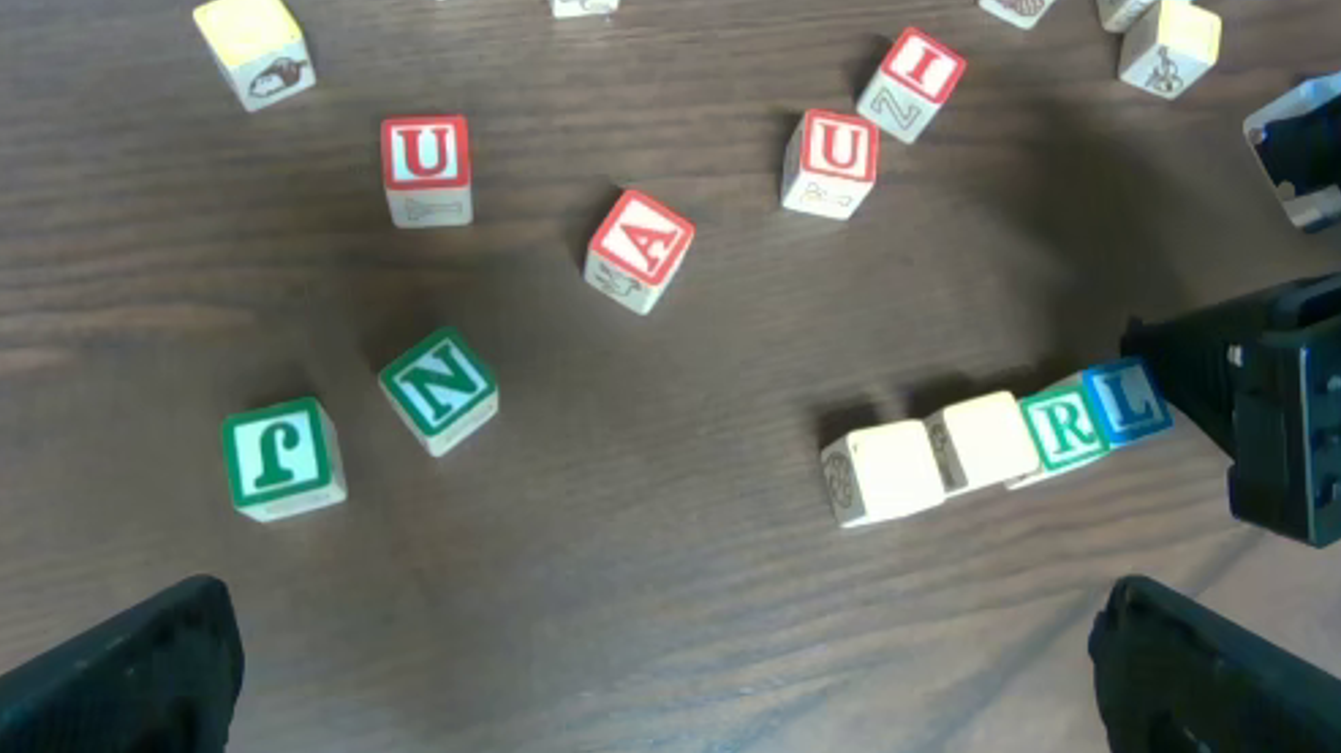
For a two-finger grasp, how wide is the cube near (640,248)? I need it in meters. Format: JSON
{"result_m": 0.031}
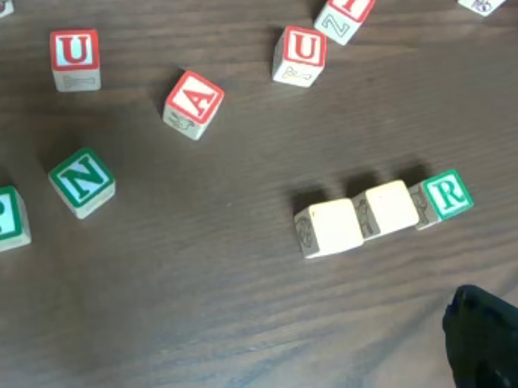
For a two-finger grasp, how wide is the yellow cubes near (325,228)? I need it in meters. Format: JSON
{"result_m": 0.038}
